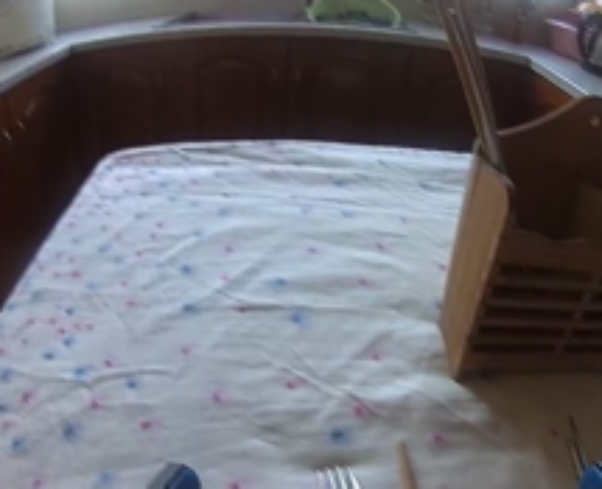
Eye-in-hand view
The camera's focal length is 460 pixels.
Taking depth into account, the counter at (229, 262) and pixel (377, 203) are 17.2 centimeters apart.
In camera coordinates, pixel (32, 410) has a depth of 25.8 centimeters.
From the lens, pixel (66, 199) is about 140.6 centimeters away.
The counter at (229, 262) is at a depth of 38.6 centimeters.
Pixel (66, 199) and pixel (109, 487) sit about 140.1 centimeters from each other.
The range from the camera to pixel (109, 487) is 21.7 centimeters.
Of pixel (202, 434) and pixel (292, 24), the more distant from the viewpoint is pixel (292, 24).
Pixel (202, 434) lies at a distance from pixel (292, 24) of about 127.2 centimeters.
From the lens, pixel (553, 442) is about 23.8 centimeters away.
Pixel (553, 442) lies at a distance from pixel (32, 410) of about 34.4 centimeters.
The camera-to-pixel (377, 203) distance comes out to 47.2 centimeters.
